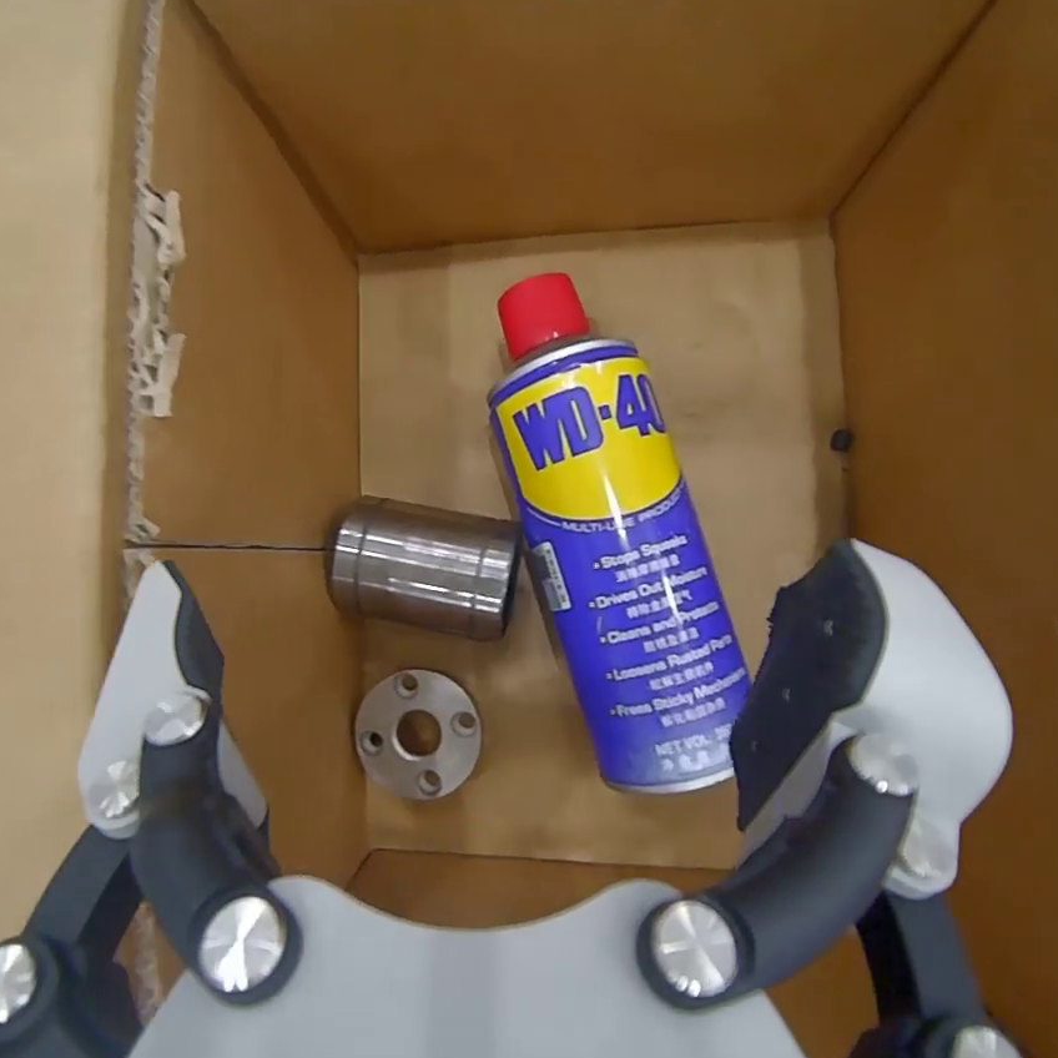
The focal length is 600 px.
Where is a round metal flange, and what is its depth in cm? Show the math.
Position in the image: (417, 729)
Edge pixels: (417, 670), (417, 799)
Size in pixels = 799 - 670 = 129 px
True size ~ 5.6 cm
Distance from the camera = focal length * true size / size in pixels = 600 * 5.6 / 129 = 26.0 cm
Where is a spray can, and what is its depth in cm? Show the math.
Position in the image: (616, 545)
Edge pixels: (526, 280), (695, 789)
Size in pixels = sqrt((695 - 526)**2 + (789 - 280)**2) = 536 px
True size ~ 19.6 cm
Distance from the camera = focal length * true size / size in pixels = 600 * 19.6 / 536 = 21.9 cm
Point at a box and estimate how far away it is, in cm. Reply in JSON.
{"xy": [871, 166], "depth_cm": 21.7}
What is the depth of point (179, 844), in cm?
6.9
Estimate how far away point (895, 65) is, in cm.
16.9
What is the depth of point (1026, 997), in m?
0.147
